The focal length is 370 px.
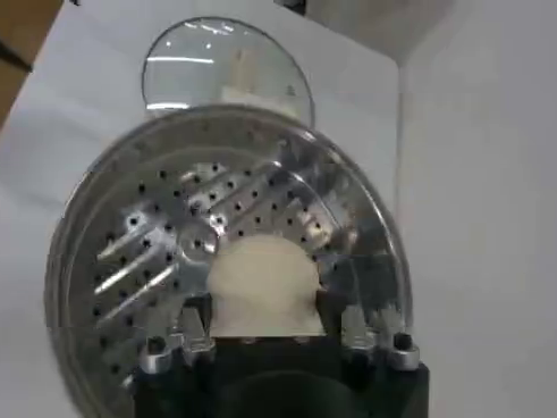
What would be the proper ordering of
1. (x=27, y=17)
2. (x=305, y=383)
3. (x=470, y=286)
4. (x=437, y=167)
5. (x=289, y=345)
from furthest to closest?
1. (x=27, y=17)
2. (x=437, y=167)
3. (x=470, y=286)
4. (x=289, y=345)
5. (x=305, y=383)

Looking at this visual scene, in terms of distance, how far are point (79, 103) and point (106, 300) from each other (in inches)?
12.56

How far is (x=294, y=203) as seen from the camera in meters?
0.400

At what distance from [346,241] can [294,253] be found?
18.1 cm

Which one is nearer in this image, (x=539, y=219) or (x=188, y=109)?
(x=188, y=109)

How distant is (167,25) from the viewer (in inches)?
22.73

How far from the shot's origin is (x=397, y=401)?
115mm

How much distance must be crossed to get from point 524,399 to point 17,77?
144.0cm

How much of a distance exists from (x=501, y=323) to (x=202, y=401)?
424 millimetres

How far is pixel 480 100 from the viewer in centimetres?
55.8

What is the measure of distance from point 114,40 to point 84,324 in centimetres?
43.7

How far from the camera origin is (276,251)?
0.208 m

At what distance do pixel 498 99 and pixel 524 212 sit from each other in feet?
0.580

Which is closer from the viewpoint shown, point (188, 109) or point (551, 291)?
point (188, 109)

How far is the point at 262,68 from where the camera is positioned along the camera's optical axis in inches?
24.59

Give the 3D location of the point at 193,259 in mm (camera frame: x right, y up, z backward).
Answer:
(-79, -47, -338)

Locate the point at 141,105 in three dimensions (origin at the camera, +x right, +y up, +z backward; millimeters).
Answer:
(-199, 150, -522)

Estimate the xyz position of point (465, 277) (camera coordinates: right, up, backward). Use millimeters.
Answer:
(239, -88, -491)

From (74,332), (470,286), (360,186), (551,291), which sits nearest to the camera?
(74,332)

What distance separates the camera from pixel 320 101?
0.660 meters

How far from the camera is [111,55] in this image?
0.527 metres

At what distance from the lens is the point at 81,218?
27.0cm

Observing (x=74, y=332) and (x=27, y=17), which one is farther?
(x=27, y=17)
